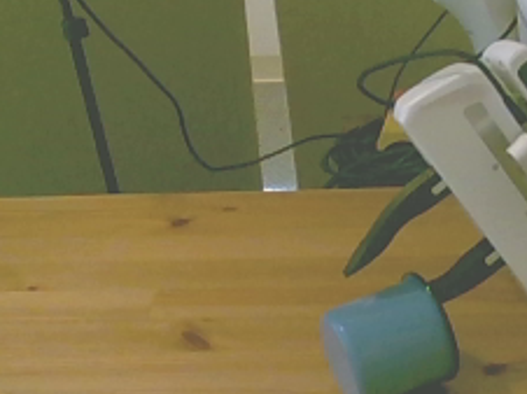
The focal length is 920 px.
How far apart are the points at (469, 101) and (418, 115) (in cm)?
3.8
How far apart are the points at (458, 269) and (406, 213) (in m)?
0.061
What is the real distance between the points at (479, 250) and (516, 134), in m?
0.093
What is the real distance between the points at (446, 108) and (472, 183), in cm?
5.8
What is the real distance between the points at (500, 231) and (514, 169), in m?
0.047
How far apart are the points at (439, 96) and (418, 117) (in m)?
0.020
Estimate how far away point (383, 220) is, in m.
0.677
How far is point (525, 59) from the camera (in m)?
0.635
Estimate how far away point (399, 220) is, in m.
0.670
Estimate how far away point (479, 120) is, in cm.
65.7
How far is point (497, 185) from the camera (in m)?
0.670
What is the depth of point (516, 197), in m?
0.675
